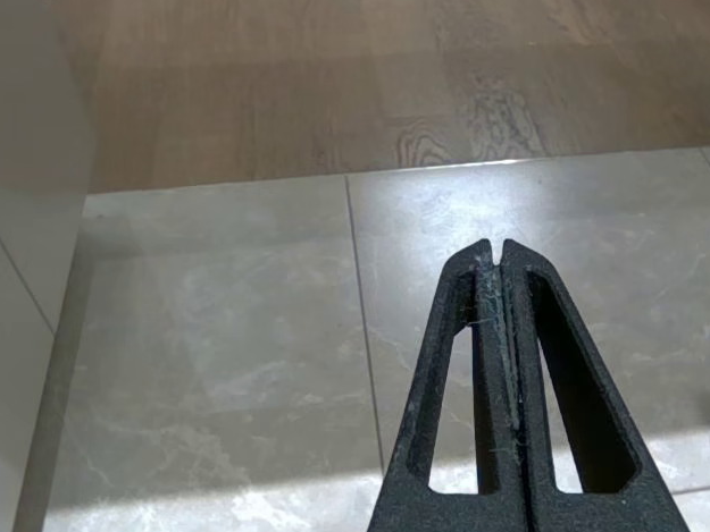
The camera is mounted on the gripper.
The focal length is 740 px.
> Say the depth of pixel <425, 224>. Use m. Tell me briefly.
Estimated at 1.118 m.
> How far back from the lens is pixel <704, 212>, in m? Tell me briefly.
Roughly 1.117 m from the viewpoint.
> Give me the range from the camera to pixel <59, 154>. Use m. Tell me briefly.
Somewhere near 0.954 m.
> Determine whether pixel <357, 394> is located at a distance greater than 1.7 m from the camera. (Y/N)
N
> Which is closer to the camera if you compare pixel <322, 116> and pixel <226, 283>? Tell me briefly.
Pixel <226, 283>, it seems.
> Guess how far pixel <317, 183> is from the lens. Use m. Tell me briefly.
Approximately 1.194 m.
> dist pixel <357, 394> to pixel <59, 154>, in m? Tell me briefly.
About 0.468 m, straight-line.
